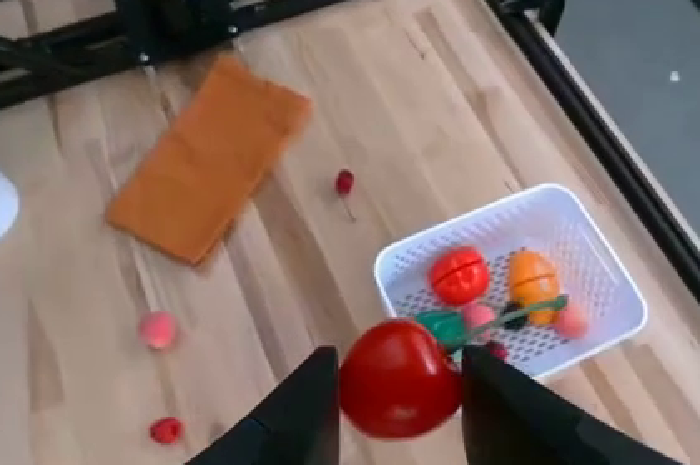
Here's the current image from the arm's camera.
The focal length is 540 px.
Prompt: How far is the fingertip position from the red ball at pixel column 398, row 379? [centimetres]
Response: 1.2

